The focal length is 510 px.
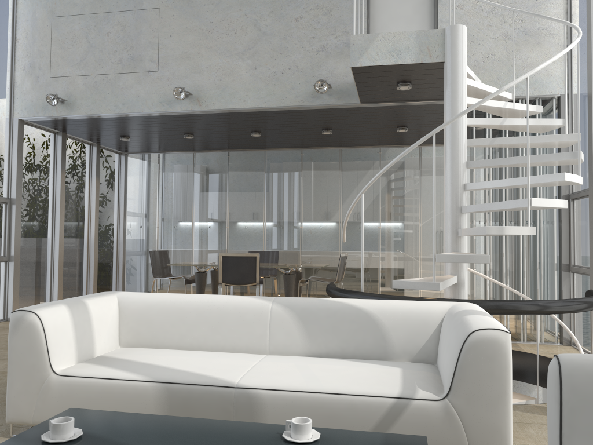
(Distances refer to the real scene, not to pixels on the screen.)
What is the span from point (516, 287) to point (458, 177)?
2.00m

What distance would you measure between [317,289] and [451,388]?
6448 millimetres

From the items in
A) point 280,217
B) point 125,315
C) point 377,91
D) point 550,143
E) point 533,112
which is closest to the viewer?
point 125,315

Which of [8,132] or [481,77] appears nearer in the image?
[481,77]

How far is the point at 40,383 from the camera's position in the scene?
2.73 metres

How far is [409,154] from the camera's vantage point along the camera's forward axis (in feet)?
28.1

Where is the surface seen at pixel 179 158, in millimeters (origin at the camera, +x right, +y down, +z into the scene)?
(-2126, -1166, 9355)

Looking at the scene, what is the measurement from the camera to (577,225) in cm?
536

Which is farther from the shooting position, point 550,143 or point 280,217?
point 280,217

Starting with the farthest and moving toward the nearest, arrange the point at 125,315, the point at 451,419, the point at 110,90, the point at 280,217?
1. the point at 280,217
2. the point at 110,90
3. the point at 125,315
4. the point at 451,419

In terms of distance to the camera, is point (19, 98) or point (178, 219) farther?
point (178, 219)

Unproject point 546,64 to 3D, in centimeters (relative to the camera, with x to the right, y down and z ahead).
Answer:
(179, -113, 367)

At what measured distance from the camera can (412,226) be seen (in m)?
8.52

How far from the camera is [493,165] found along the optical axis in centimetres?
437

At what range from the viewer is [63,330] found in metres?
2.88

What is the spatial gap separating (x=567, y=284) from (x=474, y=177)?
1.49 meters

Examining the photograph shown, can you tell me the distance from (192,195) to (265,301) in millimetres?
6300

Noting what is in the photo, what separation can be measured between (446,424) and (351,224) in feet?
21.2

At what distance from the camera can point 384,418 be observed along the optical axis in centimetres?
238

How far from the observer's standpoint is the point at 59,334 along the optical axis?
2.85 meters

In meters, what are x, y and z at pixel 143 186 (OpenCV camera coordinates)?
(-2.82, -0.66, 9.46)

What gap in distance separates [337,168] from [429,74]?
3.94 m

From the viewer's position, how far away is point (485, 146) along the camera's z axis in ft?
14.9
